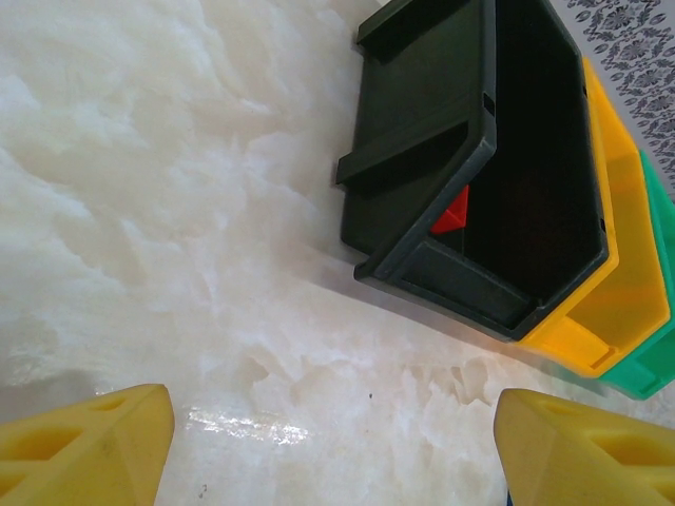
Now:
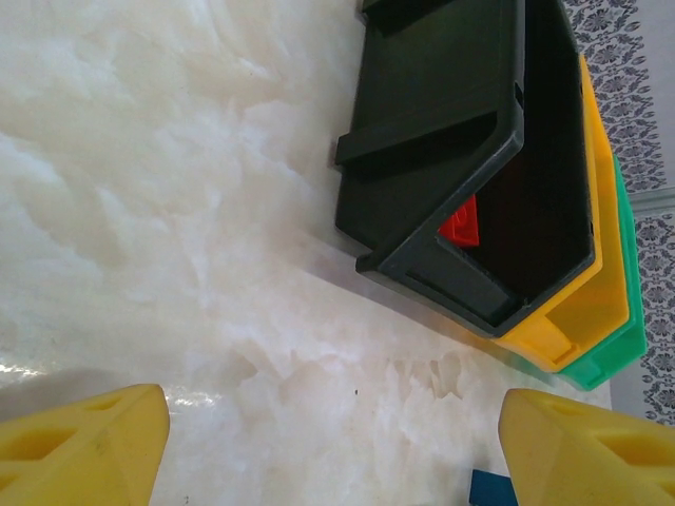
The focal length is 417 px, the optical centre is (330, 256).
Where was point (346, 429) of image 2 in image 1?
[361, 431]
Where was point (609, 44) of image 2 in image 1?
[635, 40]
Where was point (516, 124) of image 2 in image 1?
[485, 131]
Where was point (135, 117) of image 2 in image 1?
[150, 158]
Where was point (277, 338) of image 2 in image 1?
[287, 344]
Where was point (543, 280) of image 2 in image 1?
[557, 280]
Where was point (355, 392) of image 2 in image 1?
[370, 396]
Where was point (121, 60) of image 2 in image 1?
[137, 113]
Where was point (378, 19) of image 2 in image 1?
[373, 49]
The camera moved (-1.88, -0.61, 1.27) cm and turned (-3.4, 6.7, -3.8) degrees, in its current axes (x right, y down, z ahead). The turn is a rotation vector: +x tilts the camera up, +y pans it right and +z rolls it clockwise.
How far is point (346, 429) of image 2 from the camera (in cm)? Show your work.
In image 1: (361, 431)
Lens distortion: small
Without the rotation = (361, 431) rotated by (3.4, -6.7, 3.8) degrees = (301, 403)
Disparity in x = 301 - 346 = -45 px
Pixels from centre = 301 - 330 = -29 px
Depth = (focal length * move right - pixels from centre * move ahead) / disparity = (417 * (-1.88) - (-29) * 1.27) / (-45) = (-783.96 - (-36.83)) / (-45) = -747.13 / (-45) = 16.6 cm
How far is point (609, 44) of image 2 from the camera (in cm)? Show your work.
In image 1: (635, 40)
Lens distortion: small
Without the rotation = (635, 40) rotated by (3.4, -6.7, 3.8) degrees = (587, 44)
Disparity in x = 587 - 609 = -22 px
Pixels from centre = 587 - 330 = 257 px
Depth = (focal length * move right - pixels from centre * move ahead) / disparity = (417 * (-1.88) - 257 * 1.27) / (-22) = (-783.96 - 326.39) / (-22) = -1110.35 / (-22) = 50.5 cm
